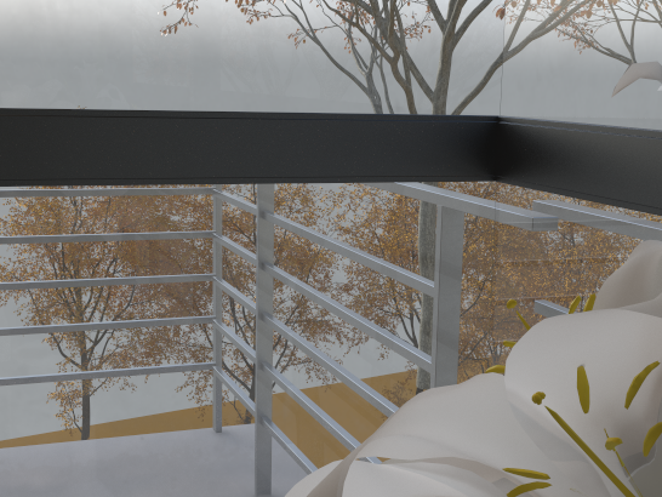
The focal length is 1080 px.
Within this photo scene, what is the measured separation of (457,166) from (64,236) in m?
5.90

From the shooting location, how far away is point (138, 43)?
12.7ft

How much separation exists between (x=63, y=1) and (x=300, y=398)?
382cm

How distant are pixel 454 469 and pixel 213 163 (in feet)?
3.60

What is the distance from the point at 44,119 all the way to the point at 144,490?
5.73 metres

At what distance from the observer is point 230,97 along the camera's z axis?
13.1ft

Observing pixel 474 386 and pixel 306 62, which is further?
pixel 306 62

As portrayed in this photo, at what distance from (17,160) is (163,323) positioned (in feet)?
19.8

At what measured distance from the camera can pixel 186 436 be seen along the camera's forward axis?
7.46 m

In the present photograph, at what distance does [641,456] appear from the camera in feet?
1.05

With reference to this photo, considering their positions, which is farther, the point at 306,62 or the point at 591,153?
the point at 306,62

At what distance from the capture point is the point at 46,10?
12.1ft

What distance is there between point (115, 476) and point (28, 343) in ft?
10.8

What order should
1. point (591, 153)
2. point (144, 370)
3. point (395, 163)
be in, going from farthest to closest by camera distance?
point (144, 370) > point (395, 163) > point (591, 153)

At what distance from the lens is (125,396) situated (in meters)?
3.67

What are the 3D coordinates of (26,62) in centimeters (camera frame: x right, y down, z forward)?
(-102, -62, 367)

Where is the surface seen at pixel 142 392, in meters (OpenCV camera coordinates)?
(-0.65, 0.50, 3.75)

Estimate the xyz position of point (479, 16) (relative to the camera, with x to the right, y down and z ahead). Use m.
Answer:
(0.59, -0.91, 4.23)

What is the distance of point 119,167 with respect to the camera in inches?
53.6

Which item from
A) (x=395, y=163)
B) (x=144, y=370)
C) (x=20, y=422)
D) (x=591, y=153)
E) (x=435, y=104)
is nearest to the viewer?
(x=591, y=153)

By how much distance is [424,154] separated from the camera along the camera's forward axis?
1.50 meters

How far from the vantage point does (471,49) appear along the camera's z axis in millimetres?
4245

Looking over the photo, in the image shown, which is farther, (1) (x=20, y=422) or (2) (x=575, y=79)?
(2) (x=575, y=79)
